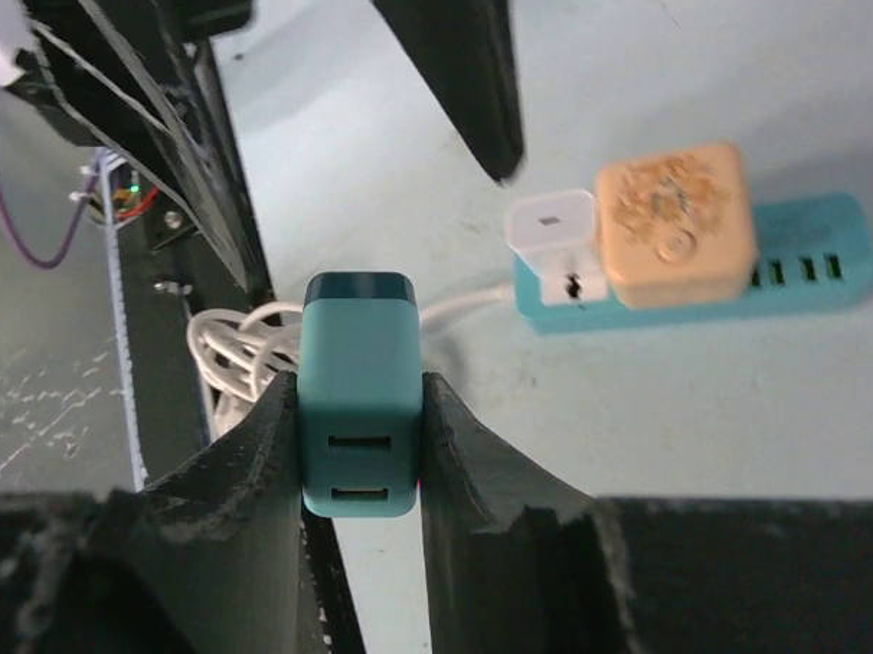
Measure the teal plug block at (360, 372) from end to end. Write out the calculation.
Actual span ≈ 5.4 cm
Edge pixels: (360, 272), (360, 516)
Span in the image = 516 - 272 = 244 px
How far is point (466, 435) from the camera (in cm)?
10.1
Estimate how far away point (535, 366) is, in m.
0.351
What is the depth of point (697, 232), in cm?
24.8
